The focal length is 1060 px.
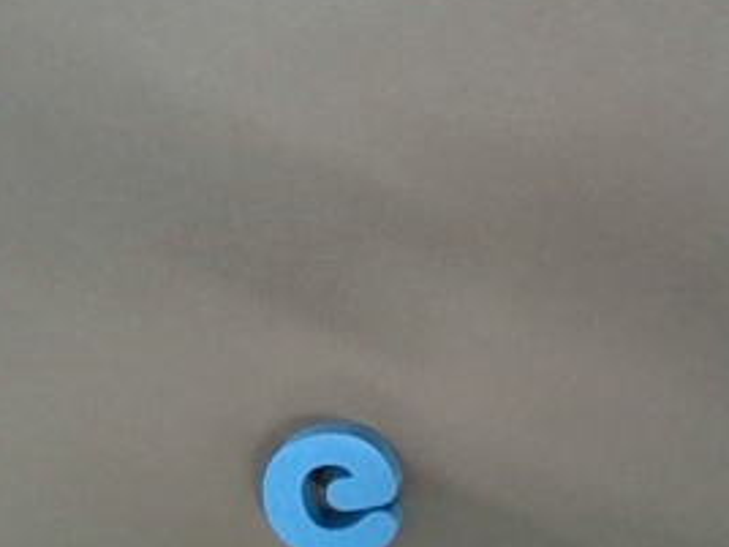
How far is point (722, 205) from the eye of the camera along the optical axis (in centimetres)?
22.5

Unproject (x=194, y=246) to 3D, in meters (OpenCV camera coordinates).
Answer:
(-0.038, -0.006, 0.244)

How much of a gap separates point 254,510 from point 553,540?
7.2 centimetres

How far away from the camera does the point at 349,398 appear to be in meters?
0.25

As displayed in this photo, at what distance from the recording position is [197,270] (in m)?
0.25

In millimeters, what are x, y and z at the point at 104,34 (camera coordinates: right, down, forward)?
(-57, -53, 235)

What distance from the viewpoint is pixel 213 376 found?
0.25 meters

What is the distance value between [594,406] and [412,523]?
0.05 meters

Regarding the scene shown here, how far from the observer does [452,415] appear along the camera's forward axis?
24.6cm

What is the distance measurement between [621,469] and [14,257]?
0.15m

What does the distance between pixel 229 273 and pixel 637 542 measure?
0.11 metres

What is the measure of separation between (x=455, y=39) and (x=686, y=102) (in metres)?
0.05

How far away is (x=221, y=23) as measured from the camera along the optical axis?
0.756 ft

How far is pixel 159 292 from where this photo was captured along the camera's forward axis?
248 millimetres

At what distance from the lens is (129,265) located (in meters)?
0.25

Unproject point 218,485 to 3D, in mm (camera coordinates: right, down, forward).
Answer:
(-34, 50, 258)

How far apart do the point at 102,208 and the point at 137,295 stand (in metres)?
0.02

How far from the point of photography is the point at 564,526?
249 mm
